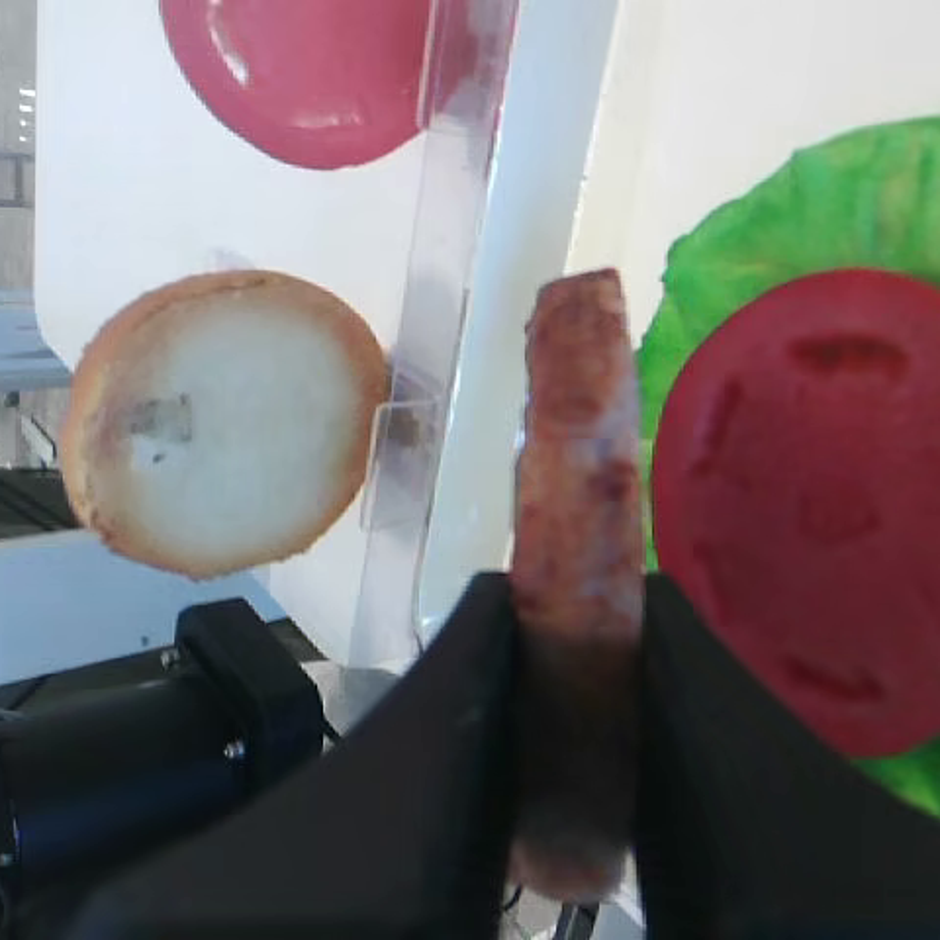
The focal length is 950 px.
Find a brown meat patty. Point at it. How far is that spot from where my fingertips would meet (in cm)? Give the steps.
Where the fingertips would meet: pixel (569, 636), depth ≈ 12.2 cm
Brown meat patty: pixel (578, 431), depth ≈ 10.5 cm
Forward = object depth - fingertip depth = 10.5 - 12.2 = -1.7 cm
Right of the fingertips ≈ 0.1 cm
Down from the fingertips ≈ -2.6 cm
Total distance = sqrt(forward^2 + right^2 + down^2) = sqrt((-1.7)^2 + 0.1^2 + (-2.6)^2) = 3.1 cm
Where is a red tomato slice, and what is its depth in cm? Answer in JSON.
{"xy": [864, 529], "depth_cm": 16.2}
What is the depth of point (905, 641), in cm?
15.7
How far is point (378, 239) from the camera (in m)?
0.323
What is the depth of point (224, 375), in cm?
27.4
